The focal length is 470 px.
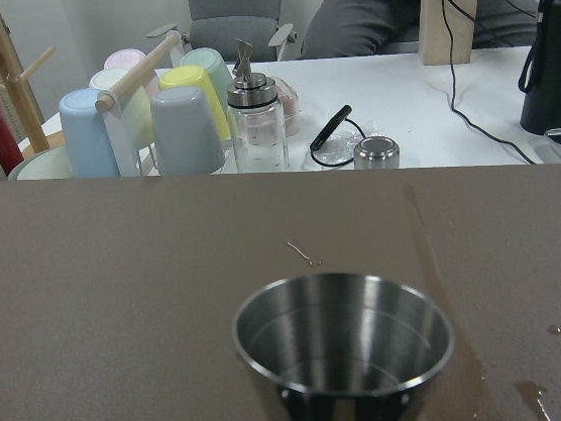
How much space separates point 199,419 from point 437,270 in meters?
0.18

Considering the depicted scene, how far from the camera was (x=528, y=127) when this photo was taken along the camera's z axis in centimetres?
68.0

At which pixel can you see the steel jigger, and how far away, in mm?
[343, 344], 208 mm

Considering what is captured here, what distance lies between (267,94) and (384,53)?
80.9 cm

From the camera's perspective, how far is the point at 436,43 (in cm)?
92.8

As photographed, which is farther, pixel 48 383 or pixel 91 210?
pixel 91 210

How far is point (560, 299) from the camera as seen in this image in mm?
282

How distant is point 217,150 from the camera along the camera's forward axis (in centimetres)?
51.3

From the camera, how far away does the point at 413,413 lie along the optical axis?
16.7 cm

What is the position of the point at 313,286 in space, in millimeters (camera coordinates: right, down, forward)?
(15, 34, 210)

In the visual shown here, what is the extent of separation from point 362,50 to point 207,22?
44.90 inches

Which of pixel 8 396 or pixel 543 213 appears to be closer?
pixel 8 396

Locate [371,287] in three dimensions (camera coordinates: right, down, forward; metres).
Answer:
(0.041, 0.034, 0.208)

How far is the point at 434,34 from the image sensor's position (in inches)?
36.16

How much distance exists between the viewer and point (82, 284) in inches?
13.43

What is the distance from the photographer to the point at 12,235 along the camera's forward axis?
40.2 centimetres

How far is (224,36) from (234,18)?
0.09 m

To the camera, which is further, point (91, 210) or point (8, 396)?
point (91, 210)
